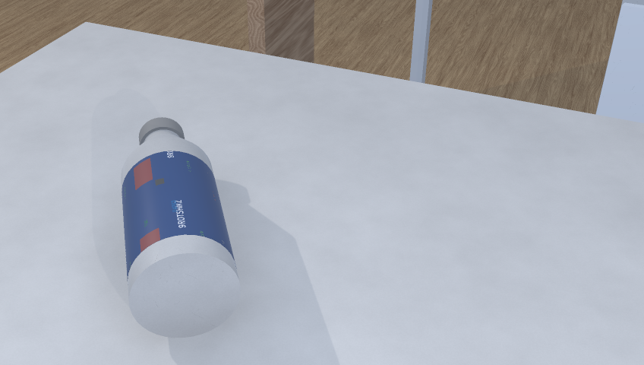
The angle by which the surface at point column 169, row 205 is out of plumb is 86°.
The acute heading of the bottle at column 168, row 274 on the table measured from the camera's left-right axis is 76°.
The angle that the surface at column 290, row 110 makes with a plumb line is 90°.
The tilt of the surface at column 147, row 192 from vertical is 63°.
